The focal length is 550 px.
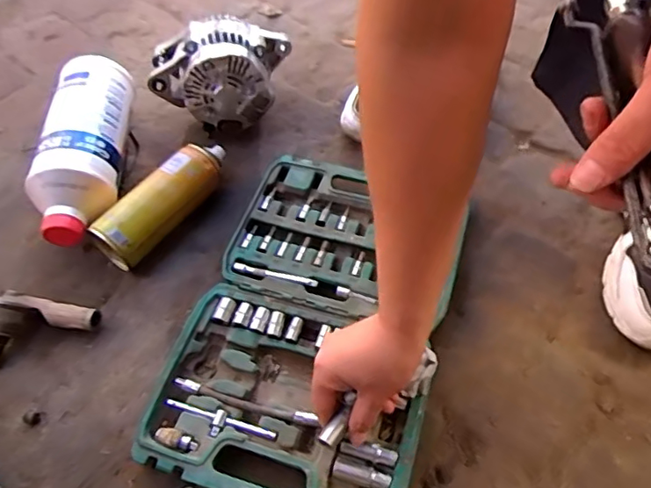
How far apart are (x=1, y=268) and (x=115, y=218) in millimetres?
171

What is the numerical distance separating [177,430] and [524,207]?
0.46m

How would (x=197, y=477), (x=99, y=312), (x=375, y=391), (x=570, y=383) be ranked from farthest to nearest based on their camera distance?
1. (x=99, y=312)
2. (x=570, y=383)
3. (x=197, y=477)
4. (x=375, y=391)

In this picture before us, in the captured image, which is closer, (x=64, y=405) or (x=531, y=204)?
(x=64, y=405)

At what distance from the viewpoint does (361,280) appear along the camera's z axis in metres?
0.60

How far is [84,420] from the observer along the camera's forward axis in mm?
556

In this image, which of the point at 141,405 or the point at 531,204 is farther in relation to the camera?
the point at 531,204

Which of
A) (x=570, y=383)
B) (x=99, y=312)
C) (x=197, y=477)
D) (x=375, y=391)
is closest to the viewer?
(x=375, y=391)

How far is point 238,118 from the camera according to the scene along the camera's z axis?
73.4 centimetres

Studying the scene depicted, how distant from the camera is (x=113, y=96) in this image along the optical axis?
28.18 inches

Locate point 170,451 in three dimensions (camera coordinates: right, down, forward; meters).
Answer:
(-0.141, 0.190, 0.505)

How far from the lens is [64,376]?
0.59 m

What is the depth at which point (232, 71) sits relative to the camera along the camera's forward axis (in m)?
0.69

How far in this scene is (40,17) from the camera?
39.25 inches

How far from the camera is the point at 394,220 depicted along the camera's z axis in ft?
1.17

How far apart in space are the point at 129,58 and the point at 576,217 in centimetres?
71.4

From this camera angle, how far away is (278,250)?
24.81 inches

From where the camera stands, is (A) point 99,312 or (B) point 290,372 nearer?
(B) point 290,372

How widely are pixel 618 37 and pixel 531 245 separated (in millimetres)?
379

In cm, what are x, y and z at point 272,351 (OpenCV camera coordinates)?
(-5.4, 11.1, 57.1)

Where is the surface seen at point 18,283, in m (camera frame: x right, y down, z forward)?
(-0.357, 0.047, 0.646)

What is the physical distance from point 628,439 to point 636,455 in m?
0.02

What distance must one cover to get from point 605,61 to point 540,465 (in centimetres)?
36.7
